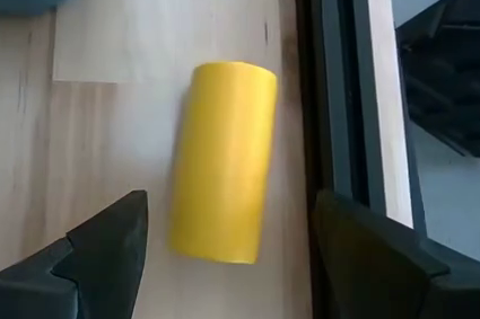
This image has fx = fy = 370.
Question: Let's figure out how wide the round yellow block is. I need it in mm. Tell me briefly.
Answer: Close to 31 millimetres.

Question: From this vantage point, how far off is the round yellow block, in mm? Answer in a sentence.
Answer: It's roughly 118 millimetres from the lens.

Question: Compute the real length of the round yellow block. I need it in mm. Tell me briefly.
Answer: 64 millimetres.

